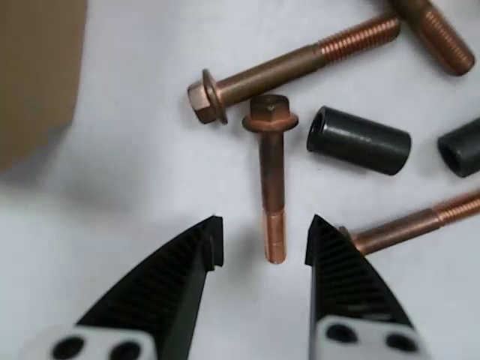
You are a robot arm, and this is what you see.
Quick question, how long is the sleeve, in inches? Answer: 1.4 inches
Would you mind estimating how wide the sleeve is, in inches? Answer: 0.7 inches
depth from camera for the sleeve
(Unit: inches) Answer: 4.8 inches
